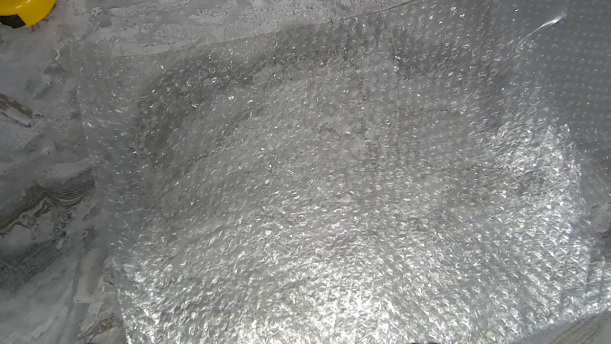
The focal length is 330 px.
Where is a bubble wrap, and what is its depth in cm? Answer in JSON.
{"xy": [345, 205], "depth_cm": 28.4}
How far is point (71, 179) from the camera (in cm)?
25.8
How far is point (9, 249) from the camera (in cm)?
24.4
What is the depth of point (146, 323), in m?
0.247
